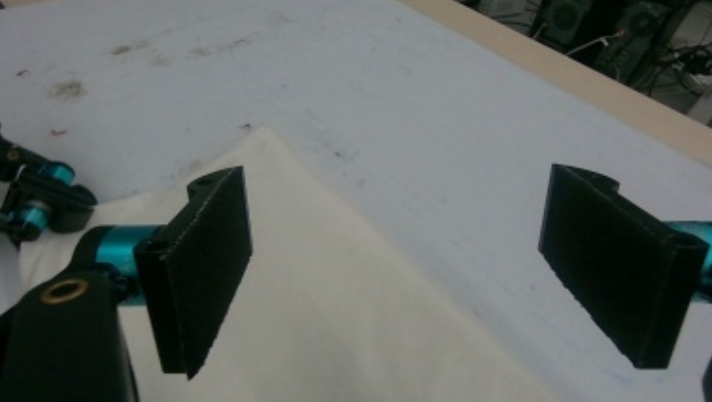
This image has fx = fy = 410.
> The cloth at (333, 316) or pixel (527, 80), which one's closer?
The nearer one is the cloth at (333, 316).
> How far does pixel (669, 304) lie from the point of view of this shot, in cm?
7.1 cm, roughly.
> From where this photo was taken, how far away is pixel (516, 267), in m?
Maybe 0.243 m.
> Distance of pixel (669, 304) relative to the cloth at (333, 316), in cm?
That's roughly 16.7 cm.
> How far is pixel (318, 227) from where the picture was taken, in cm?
The camera is 25.5 cm from pixel (318, 227).
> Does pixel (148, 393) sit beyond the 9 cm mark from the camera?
yes
